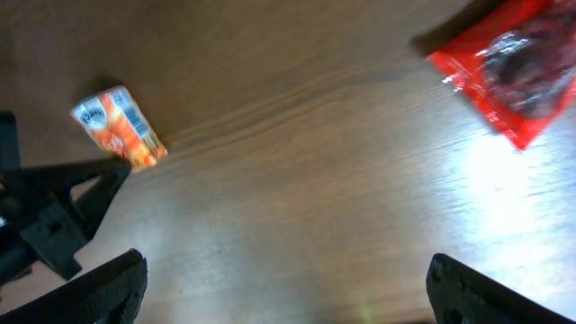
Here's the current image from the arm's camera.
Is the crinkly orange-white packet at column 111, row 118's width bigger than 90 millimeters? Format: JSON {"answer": false}
